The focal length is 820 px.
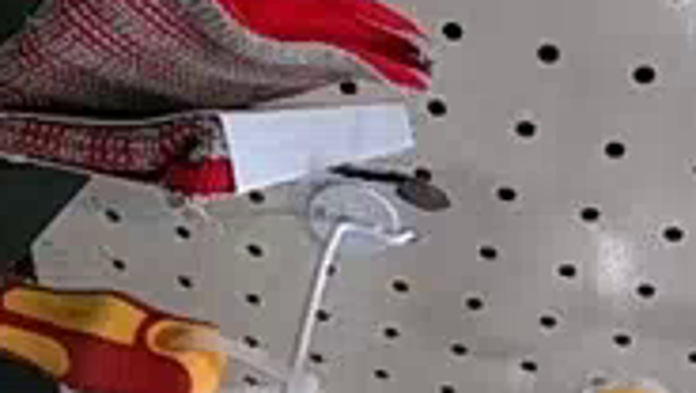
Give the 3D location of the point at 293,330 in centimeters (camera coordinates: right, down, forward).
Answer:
(-2.2, 5.7, 36.4)

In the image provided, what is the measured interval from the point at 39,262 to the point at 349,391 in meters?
0.15

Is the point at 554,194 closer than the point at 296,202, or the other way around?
the point at 554,194

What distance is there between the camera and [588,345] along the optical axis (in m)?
0.32

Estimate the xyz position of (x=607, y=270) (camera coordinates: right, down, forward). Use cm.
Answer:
(9.5, 2.7, 29.4)

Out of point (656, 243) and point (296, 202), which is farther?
point (296, 202)

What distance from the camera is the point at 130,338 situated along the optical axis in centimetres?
25.5

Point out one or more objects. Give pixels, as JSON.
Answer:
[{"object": "cuffs", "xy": [175, 32]}]

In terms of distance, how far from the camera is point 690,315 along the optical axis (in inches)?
11.77

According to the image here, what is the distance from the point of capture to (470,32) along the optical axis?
0.795 ft

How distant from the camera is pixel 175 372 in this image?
9.96 inches

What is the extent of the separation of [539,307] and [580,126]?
90mm

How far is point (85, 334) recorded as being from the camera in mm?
254

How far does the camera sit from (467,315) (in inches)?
12.97

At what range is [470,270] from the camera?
311mm

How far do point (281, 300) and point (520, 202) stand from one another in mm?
119

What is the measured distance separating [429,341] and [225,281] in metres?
0.09
